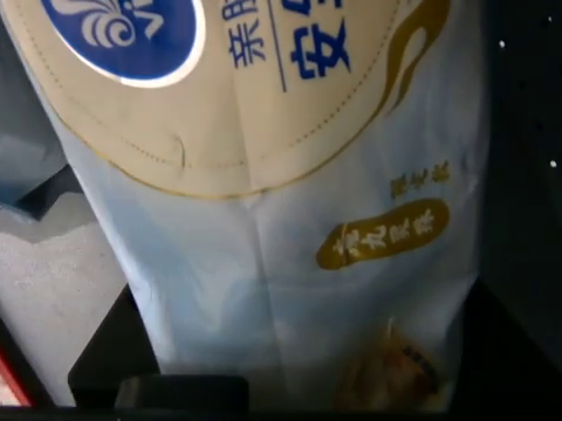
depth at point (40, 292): 17.1 centimetres
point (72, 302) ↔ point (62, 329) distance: 1.3 centimetres
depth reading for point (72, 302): 17.4 centimetres
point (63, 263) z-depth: 17.3 centimetres
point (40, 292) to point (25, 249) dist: 2.1 centimetres
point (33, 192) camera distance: 16.8 centimetres
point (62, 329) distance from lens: 17.3 centimetres
